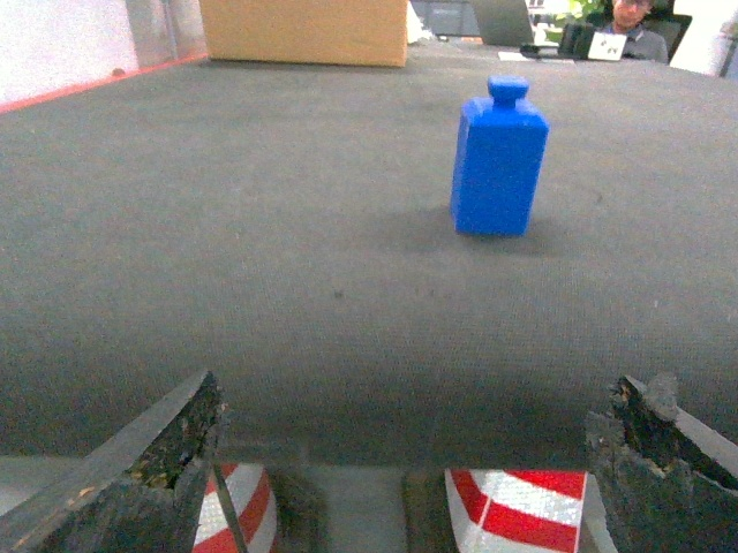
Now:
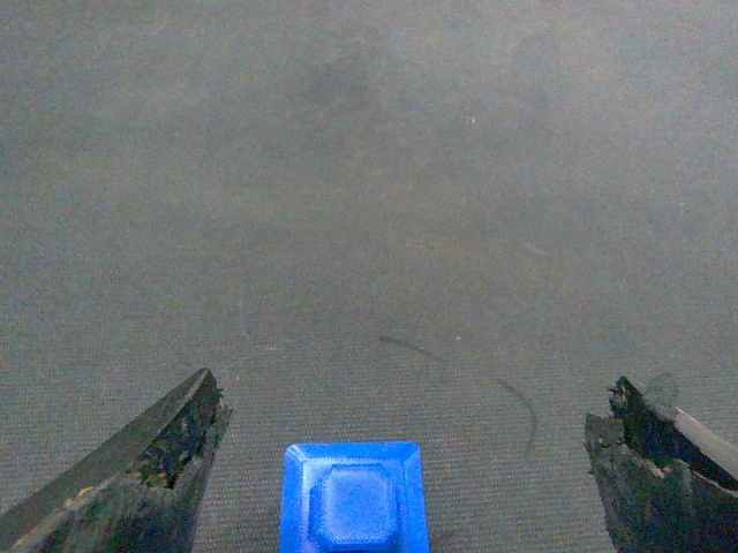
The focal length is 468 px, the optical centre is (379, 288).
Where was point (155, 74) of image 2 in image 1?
[327, 100]
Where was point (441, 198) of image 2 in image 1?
hidden
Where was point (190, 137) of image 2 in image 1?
[358, 116]
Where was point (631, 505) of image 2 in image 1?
on the gripper
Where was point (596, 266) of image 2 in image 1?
[648, 157]
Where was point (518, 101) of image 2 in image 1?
[578, 113]
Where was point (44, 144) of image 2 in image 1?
[271, 116]
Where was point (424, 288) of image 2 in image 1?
hidden
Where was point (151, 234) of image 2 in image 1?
[348, 139]
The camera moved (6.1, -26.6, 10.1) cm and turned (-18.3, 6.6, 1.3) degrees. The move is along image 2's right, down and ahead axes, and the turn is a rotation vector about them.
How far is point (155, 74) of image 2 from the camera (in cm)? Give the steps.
Match in image 1: (327, 100)
Lens distortion: small
With the camera's turn undone = (327, 100) rotated by (18.3, -6.6, -1.3) degrees = (246, -113)
Parallax in y = -113 - 74 = -187 px
Pixels from centre = -113 - 288 = -401 px
Depth = (focal length · move down - pixels from centre · move ahead) / parallax = (468 · (-26.6) - (-401) · 10.1) / (-187) = (-12448.8 - (-4050.1)) / (-187) = -8398.7 / (-187) = 44.9 cm
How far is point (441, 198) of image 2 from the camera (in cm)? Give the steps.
Match in image 1: hidden, so can't triangulate
Depth by eye ≈ 36.1 cm
